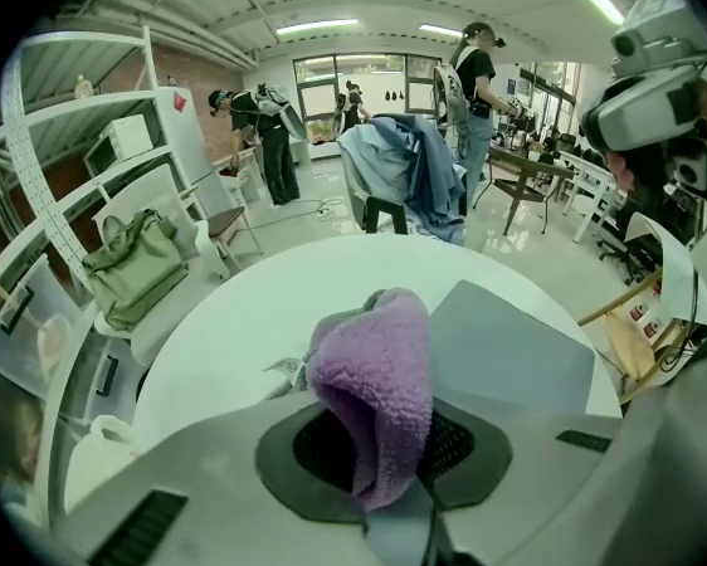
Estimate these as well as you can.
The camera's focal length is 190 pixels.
I wonder if the spot at (414, 204) is further away from the camera than the spot at (511, 342).
Answer: yep
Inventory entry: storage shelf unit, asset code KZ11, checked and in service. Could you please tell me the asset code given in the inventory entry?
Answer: Asset code KZ11
How far away from the viewer does the spot at (306, 213) sit?
Answer: Looks like 1993 millimetres.
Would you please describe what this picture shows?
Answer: A wide-angle view from a gripper shows a round white table in a busy workspace, with chairs, shelves and several people in the background.
How far does the spot at (508, 350) lie from the point of view of this shot?
Answer: Approximately 114 millimetres.
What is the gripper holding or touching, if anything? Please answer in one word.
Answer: Cloth
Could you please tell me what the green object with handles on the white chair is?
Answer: It is a green bag.
How far away from the viewer does the spot at (259, 210) sit?
Answer: That's 2296 millimetres.
